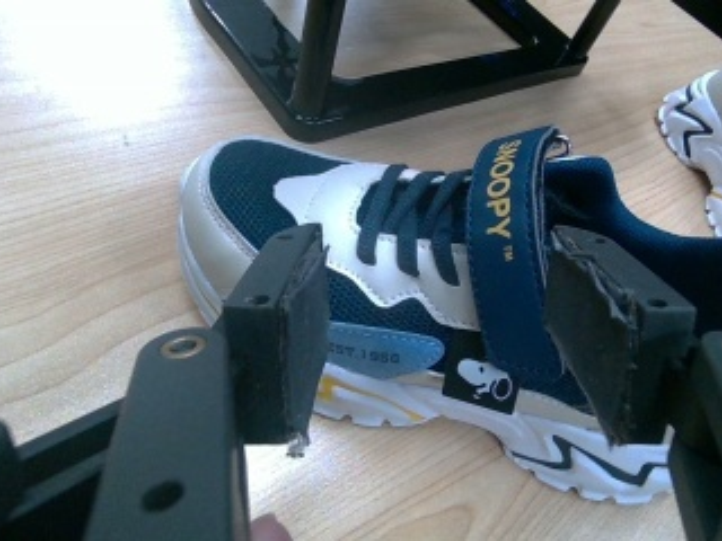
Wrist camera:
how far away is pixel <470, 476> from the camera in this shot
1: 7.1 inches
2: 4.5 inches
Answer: 1
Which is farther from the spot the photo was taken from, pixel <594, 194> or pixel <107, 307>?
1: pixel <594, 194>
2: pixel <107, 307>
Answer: 2
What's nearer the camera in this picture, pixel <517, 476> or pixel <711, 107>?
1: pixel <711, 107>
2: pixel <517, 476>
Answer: 2
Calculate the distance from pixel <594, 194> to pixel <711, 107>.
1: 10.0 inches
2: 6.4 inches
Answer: 1
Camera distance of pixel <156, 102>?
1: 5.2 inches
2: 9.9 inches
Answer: 2
